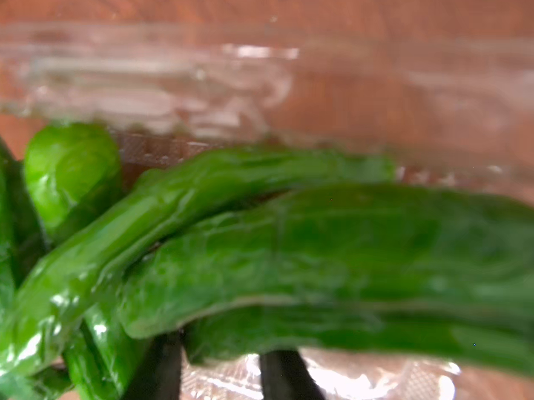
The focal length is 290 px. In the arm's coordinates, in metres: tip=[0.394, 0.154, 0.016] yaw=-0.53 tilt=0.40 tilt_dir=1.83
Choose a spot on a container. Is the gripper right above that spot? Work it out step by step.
Container: at (514, 118)
Spot straight below the gripper: (230, 323)
Gap right in the image ≈ 0.067 m
Gap up in the image ≈ 0.065 m
Image right, in the arm's axes = (cos(yaw), sin(yaw)) = (cos(-0.53), sin(-0.53)) = (0.863, -0.506)
Image up, in the arm's axes = (-sin(yaw), cos(yaw)) = (0.506, 0.863)
Move = gap right × image right + gap up × image up = 0.067 × (0.863, -0.506) + 0.065 × (0.506, 0.863) = (0.091, 0.022) m
New position = tip + move = (0.394, 0.154) + (0.091, 0.022) = (0.485, 0.176) m
Length of the move = √(0.091² + 0.022²) = 0.094 m
Lined up (within 0.02 m)? 0.094 ≥ 0.02, so no
